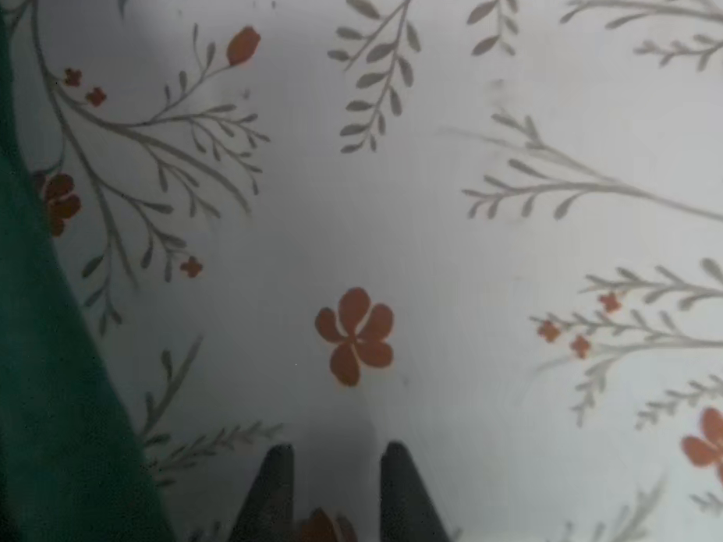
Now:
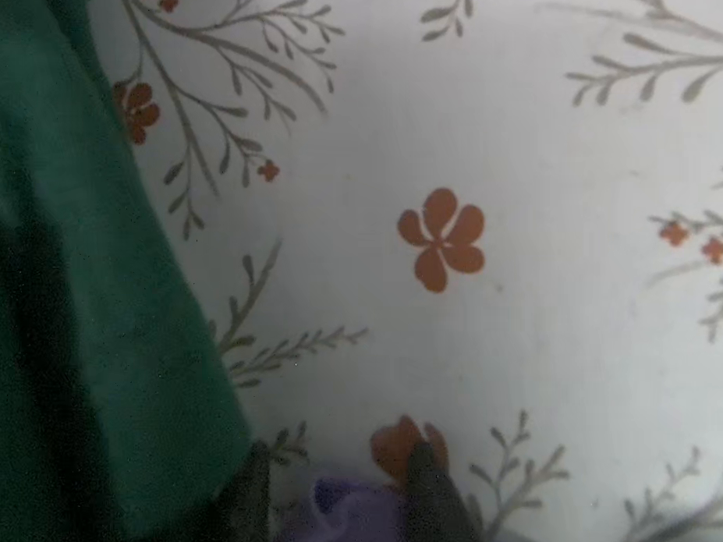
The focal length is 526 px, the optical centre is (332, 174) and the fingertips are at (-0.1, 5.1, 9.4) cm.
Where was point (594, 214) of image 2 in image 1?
[486, 314]
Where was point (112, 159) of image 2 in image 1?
[39, 270]
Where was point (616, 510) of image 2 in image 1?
out of view
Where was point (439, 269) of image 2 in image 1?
[352, 364]
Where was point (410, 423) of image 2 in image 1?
[323, 516]
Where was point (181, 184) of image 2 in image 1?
[100, 278]
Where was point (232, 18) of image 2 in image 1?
[160, 117]
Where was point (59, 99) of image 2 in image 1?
out of view
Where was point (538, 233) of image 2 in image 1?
[439, 330]
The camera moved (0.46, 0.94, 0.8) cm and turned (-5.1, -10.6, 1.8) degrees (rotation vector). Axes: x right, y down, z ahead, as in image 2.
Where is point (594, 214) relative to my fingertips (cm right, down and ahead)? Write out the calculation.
In image 1: (486, 314)
Lens distortion: small, but non-square pixels can throw off triangulation
Depth by eye ~ 9.3 cm
Right of the camera = (x - centre x) * depth / focal length = (594 - 332) * 9.3 / 526 = 4.6 cm
Down from the camera = (y - centre y) * depth / focal length = (214 - 174) * 9.3 / 526 = 0.7 cm
Offset = (right, down, depth) - fingertips = (4.6, 0.7, 9.3) - (-0.1, 5.1, 9.4) = (4.7, -4.4, -0.1) cm
Between the fingers? no
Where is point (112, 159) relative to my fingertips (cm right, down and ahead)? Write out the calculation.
In image 1: (39, 270)
Lens distortion: small, but non-square pixels can throw off triangulation
Depth by eye ~ 7.7 cm
Right of the camera = (x - centre x) * depth / focal length = (112 - 332) * 7.7 / 526 = -3.2 cm
Down from the camera = (y - centre y) * depth / focal length = (159 - 174) * 7.7 / 526 = -0.2 cm
Offset = (right, down, depth) - fingertips = (-3.2, -0.2, 7.7) - (-0.1, 5.1, 9.4) = (-3.1, -5.3, -1.7) cm
Between the fingers? no
